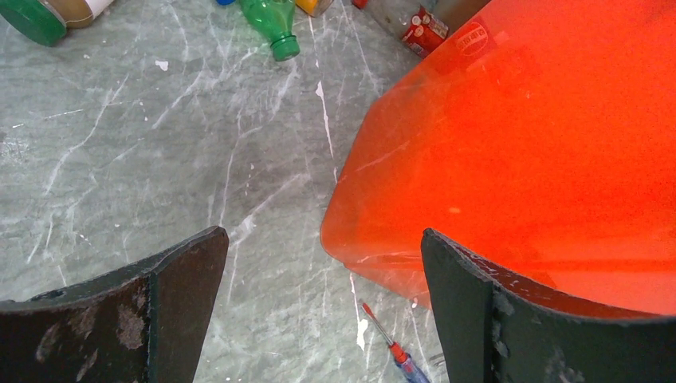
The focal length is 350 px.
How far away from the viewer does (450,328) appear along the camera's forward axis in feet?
0.362

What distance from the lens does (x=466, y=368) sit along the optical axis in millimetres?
97

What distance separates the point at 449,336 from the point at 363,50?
1.460ft

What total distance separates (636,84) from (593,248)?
0.070 metres

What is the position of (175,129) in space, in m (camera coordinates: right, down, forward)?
(-0.162, -0.064, 0.343)

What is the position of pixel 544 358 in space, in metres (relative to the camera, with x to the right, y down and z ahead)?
(0.038, 0.030, 0.062)

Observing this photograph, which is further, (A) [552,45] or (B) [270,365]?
(B) [270,365]

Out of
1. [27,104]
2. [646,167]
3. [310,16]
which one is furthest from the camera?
[310,16]

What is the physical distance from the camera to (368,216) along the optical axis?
29.6 cm

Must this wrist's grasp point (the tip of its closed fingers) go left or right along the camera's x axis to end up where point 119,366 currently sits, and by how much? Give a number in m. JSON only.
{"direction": "left", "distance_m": 0.043}

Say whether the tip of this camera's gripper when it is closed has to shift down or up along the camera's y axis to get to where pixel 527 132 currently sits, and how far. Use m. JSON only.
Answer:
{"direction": "up", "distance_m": 0.049}

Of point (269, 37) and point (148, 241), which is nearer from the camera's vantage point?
point (148, 241)

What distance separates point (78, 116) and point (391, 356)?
1.345ft

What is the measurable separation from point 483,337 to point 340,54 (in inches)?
17.26

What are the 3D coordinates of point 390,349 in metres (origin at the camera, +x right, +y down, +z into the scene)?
(0.063, 0.186, 0.408)

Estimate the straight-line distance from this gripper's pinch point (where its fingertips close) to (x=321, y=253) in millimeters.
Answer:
248

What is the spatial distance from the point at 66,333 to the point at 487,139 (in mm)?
205

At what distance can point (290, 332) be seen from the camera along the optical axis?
358mm

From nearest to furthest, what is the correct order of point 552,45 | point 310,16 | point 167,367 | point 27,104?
point 167,367 < point 552,45 < point 27,104 < point 310,16

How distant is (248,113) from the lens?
0.383 meters

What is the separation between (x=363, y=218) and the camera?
30.4 cm

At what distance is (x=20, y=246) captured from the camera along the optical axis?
27.1 cm

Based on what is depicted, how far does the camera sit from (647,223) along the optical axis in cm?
12.8

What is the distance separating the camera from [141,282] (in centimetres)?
8.6

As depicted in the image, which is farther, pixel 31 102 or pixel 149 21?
pixel 149 21

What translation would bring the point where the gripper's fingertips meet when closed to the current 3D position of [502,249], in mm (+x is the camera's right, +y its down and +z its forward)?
(92, 11, 29)

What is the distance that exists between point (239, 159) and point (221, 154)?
1.9cm
